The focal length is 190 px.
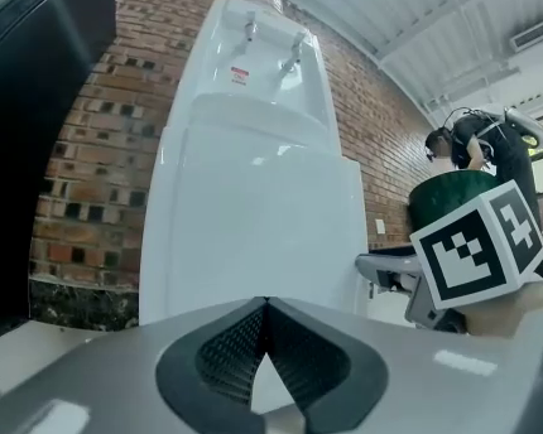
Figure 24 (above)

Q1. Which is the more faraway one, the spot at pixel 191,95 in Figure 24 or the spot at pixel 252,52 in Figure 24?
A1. the spot at pixel 252,52 in Figure 24

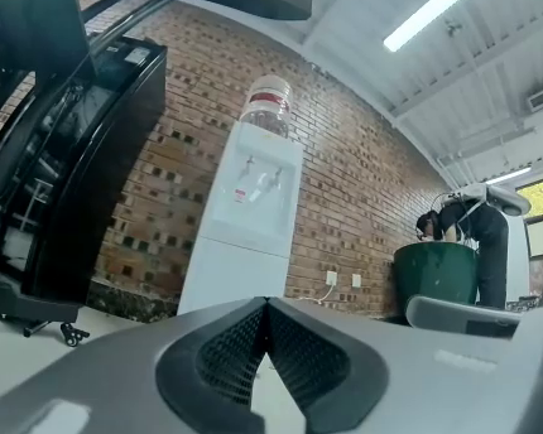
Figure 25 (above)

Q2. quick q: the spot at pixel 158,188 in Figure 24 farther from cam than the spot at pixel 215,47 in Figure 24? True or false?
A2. false

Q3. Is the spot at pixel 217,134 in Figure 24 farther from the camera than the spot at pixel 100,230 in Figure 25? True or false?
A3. false

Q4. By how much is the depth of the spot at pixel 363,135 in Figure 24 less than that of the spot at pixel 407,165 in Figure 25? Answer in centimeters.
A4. 98.6 cm

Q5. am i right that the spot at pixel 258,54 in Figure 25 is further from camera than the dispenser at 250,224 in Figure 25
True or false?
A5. true

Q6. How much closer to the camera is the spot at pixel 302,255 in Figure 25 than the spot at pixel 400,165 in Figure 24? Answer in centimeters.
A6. 32.4 cm

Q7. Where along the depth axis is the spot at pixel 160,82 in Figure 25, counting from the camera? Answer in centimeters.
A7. 64.0 cm

